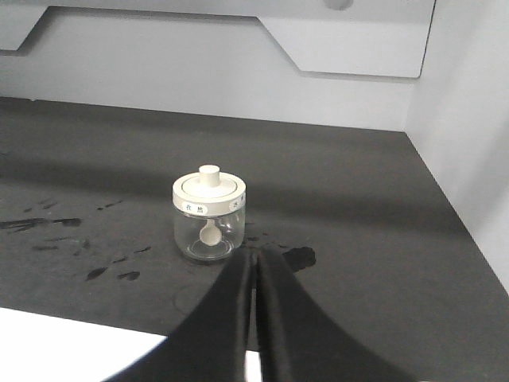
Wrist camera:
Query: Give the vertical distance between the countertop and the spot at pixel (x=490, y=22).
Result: ~251 millimeters
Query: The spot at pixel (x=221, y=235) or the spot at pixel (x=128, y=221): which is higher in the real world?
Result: the spot at pixel (x=221, y=235)
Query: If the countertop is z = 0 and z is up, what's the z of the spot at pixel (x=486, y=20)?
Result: ~253 millimeters
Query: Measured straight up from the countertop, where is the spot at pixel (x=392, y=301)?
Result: ~0 millimeters
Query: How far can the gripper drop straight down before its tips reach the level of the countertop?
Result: ~191 millimeters
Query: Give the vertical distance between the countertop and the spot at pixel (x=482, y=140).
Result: ~111 millimeters
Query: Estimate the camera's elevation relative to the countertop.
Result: ~268 millimeters
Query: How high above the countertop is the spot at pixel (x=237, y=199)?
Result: ~76 millimeters
